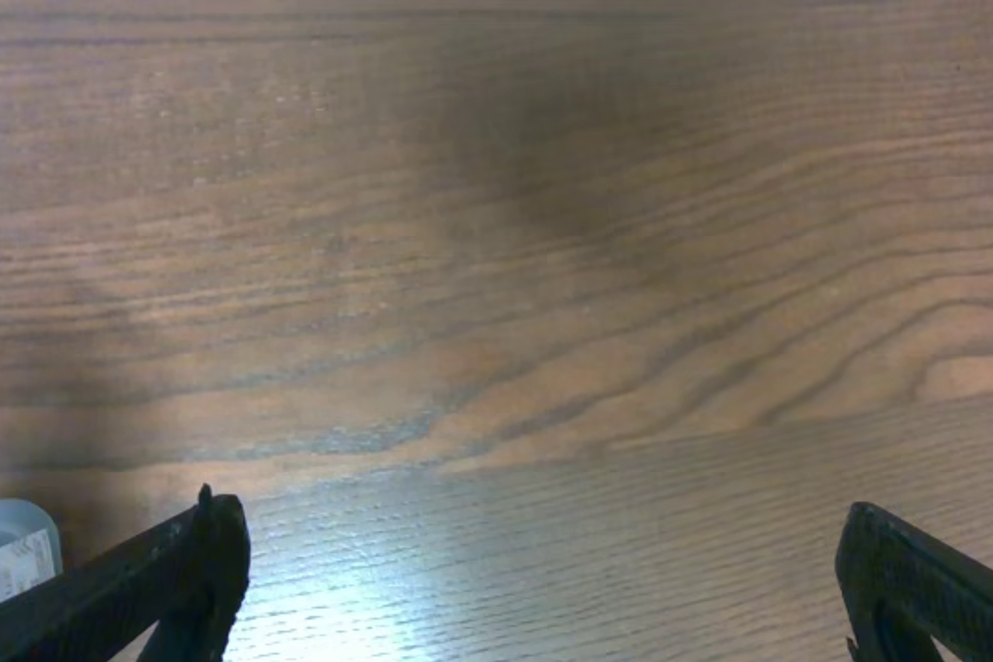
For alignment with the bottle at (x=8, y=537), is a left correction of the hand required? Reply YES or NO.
YES.
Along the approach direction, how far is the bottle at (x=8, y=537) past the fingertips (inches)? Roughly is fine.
4 in.
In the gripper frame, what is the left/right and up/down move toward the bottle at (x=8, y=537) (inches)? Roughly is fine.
Left by 8 in; down by 4 in.
